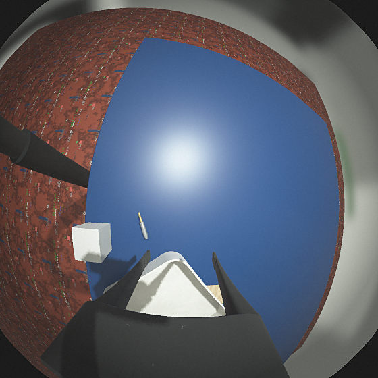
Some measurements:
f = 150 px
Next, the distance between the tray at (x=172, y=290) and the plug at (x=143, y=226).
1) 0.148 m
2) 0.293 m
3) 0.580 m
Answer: 1) 0.148 m
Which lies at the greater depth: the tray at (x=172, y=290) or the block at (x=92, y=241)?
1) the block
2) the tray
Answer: 2) the tray
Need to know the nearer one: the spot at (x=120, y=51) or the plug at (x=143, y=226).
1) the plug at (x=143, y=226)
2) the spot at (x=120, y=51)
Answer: 1) the plug at (x=143, y=226)
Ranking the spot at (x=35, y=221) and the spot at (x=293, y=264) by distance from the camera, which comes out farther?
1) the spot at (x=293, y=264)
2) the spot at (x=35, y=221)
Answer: 2) the spot at (x=35, y=221)
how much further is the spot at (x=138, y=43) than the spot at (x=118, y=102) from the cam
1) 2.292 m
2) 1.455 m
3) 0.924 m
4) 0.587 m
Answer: 3) 0.924 m
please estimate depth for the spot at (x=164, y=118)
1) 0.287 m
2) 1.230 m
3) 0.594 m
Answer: 1) 0.287 m
